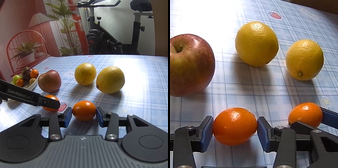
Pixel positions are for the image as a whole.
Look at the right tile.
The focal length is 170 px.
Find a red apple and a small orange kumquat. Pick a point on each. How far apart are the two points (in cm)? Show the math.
Red apple: at (182, 64), depth ≈ 13.6 cm
Small orange kumquat: at (235, 126), depth ≈ 13.1 cm
Difference across the image ≈ 6.6 cm
Depth difference = 13.6 - 13.1 = 0.5 cm
Total distance = sqrt(difference across the image^2 + depth difference^2) = sqrt(6.6^2 + 0.5^2) = 6.6 cm
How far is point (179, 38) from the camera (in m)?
0.154
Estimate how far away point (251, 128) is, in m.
0.135
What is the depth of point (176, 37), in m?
0.156
